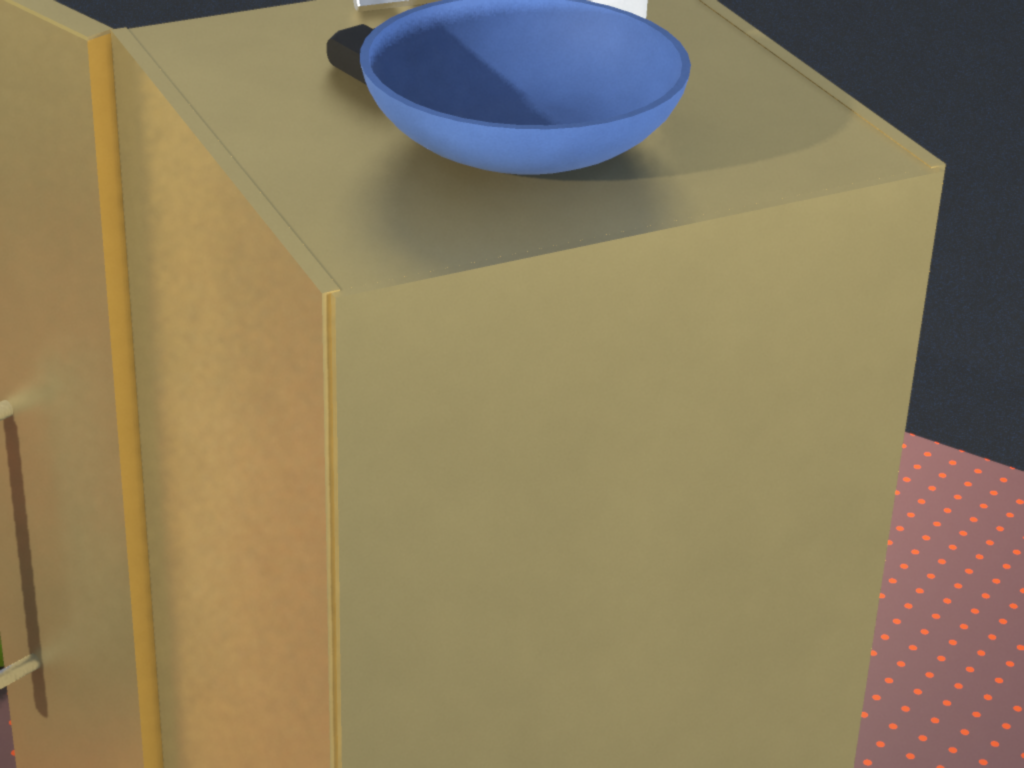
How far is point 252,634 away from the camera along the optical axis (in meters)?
0.838

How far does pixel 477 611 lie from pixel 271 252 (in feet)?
0.491

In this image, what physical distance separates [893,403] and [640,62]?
0.514 ft

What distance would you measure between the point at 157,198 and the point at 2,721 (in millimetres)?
606

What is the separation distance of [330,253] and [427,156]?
7.6 centimetres

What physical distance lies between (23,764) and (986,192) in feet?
8.643

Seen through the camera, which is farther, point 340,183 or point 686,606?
point 686,606

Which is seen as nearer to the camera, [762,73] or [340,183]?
[340,183]

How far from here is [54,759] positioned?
1.097 m

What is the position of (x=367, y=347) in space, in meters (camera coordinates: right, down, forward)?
(-0.045, -0.011, 0.689)

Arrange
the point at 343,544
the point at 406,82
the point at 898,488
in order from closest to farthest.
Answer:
the point at 343,544, the point at 406,82, the point at 898,488

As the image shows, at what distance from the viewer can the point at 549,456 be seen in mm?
746

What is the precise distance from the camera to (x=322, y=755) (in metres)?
0.785

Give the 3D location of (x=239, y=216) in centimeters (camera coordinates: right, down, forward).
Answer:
(-9.2, -5.6, 73.7)

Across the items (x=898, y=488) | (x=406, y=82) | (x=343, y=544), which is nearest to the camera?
(x=343, y=544)

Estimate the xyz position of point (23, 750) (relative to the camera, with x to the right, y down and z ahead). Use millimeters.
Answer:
(-250, 187, 1119)

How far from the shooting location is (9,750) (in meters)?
1.317

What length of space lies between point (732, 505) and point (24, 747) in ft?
1.574

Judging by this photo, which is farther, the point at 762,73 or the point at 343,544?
the point at 762,73

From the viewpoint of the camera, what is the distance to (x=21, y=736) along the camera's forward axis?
1.115 meters

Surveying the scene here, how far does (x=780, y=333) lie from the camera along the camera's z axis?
765mm

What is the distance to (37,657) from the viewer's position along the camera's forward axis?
1.067 m

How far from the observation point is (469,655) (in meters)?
0.777
